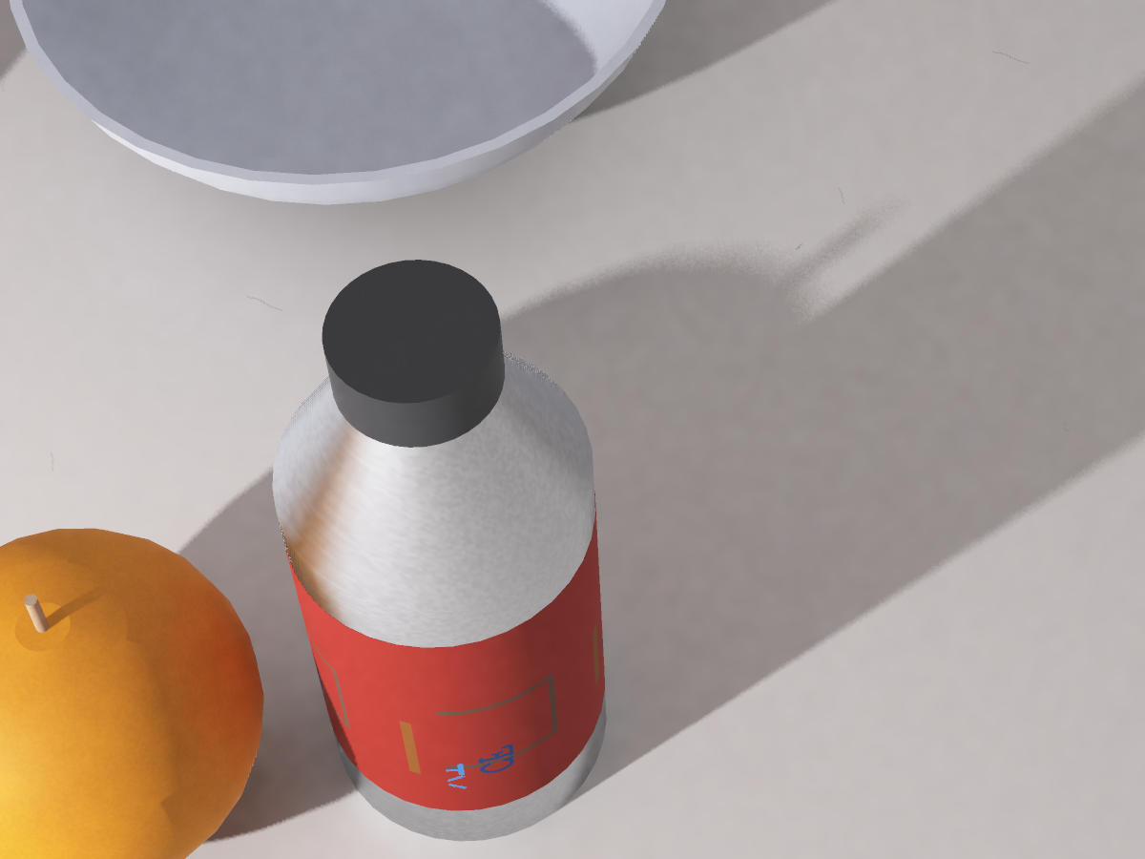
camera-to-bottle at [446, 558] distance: 16.2 inches
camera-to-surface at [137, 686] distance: 17.7 inches
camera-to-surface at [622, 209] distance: 23.3 inches
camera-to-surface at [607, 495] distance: 21.4 inches
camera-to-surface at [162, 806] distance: 17.9 inches
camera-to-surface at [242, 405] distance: 22.1 inches
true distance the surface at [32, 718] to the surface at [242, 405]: 5.3 inches
